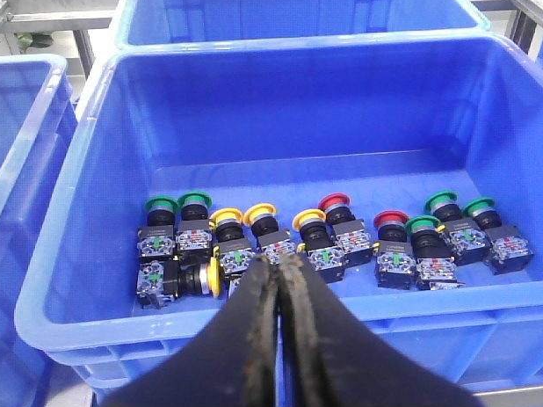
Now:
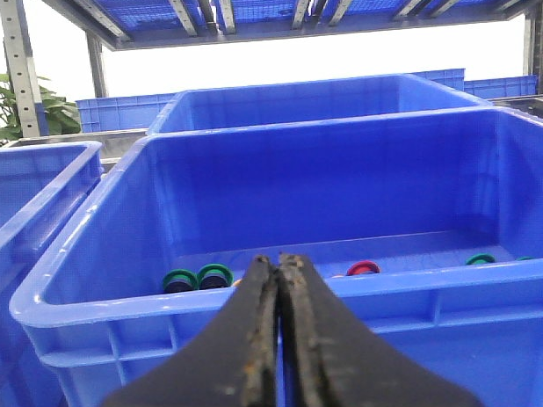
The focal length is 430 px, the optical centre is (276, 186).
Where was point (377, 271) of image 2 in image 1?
[347, 202]
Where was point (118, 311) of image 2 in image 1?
[116, 334]
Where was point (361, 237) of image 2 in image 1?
[337, 154]
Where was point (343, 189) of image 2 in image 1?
[323, 111]
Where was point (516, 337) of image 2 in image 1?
[454, 332]
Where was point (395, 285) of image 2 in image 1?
[360, 312]
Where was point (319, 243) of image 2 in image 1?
[296, 159]
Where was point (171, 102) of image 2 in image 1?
out of view
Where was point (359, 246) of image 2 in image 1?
[334, 164]
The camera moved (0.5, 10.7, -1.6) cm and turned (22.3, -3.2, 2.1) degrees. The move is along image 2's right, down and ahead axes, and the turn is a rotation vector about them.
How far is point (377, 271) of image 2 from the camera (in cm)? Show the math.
Match in image 1: (347, 202)
Lens distortion: small
With the camera's turn undone = (347, 202) rotated by (-22.3, 3.2, -2.1) degrees = (384, 379)
Shift in y = 379 - 271 = 108 px
Pixels from centre = 379 - 186 = 193 px
Depth = (focal length × move down - pixels from centre × move ahead) / shift = (430 × 10.7 - 193 × (-1.6)) / 108 = (4601 - (-308.8)) / 108 = 4909.8 / 108 = 45.5 cm
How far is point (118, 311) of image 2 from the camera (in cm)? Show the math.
Match in image 1: (116, 334)
Lens distortion: small
With the camera's turn undone = (116, 334) rotated by (-22.3, 3.2, -2.1) degrees = (116, 565)
Shift in y = 565 - 311 = 254 px
Pixels from centre = 565 - 186 = 379 px
Depth = (focal length × move down - pixels from centre × move ahead) / shift = (430 × 10.7 - 379 × (-1.6)) / 254 = (4601 - (-606.4)) / 254 = 5207.4 / 254 = 20.5 cm
